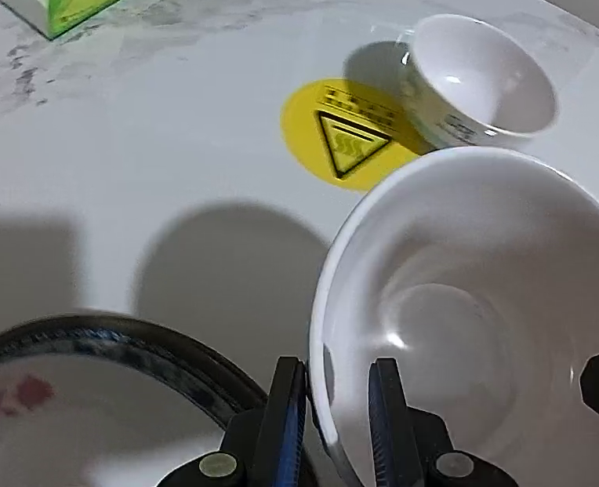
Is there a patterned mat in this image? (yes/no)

no

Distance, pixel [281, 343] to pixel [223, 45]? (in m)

0.223 m

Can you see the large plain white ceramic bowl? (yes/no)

yes

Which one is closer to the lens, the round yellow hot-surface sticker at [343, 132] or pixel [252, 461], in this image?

pixel [252, 461]

